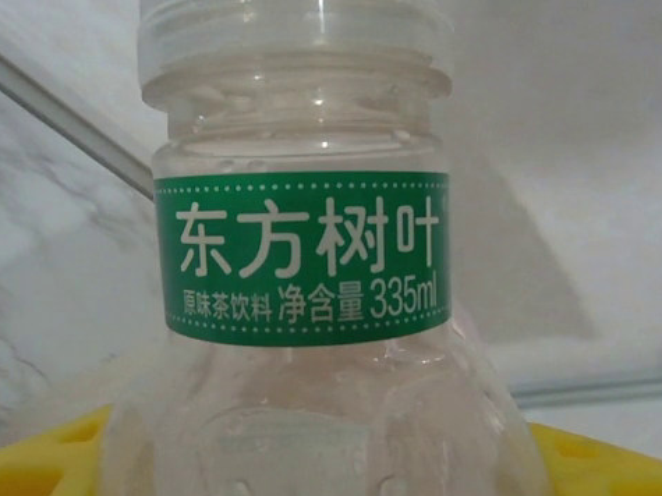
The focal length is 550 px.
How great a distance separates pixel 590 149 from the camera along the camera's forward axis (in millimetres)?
449

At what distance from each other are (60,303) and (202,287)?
442 mm

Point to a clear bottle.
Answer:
(304,404)

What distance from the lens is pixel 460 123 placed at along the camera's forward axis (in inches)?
17.87

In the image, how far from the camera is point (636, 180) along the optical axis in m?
0.466

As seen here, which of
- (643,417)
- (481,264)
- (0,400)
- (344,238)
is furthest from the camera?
(643,417)

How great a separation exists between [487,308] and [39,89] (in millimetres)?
545

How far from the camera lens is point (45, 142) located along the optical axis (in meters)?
0.488

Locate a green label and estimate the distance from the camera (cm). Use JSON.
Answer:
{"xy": [304, 254], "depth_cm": 7.5}

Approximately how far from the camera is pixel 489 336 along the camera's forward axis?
743 millimetres

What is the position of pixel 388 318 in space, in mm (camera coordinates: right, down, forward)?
(8, 10, 78)

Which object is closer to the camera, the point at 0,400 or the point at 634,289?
the point at 0,400

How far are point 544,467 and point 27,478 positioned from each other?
69 millimetres

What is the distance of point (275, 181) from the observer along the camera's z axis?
0.076 meters

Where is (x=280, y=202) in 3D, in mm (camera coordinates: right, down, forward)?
(-7, -6, 75)

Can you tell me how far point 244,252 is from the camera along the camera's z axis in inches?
2.88

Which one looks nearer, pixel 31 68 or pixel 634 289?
pixel 31 68

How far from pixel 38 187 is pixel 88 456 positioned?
1.517 ft

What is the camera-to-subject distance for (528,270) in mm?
601
